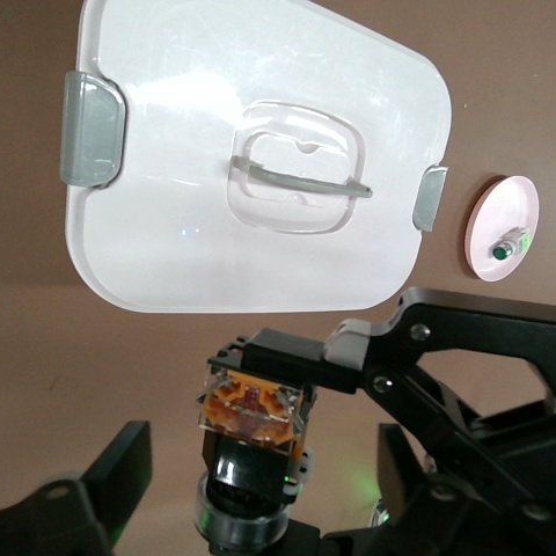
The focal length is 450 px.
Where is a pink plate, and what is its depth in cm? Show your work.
Location: (509, 205)
Edge pixels: (480, 278), (522, 177)
Size in pixels = sqrt((522 - 480)**2 + (278 - 177)**2) = 109 px
Actual size ~ 18.3 cm
Depth = focal length * actual size / size in pixels = 450 * 18.3 / 109 = 75.6 cm
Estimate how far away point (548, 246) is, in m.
0.891
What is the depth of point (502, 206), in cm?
74.8
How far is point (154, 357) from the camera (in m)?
0.508
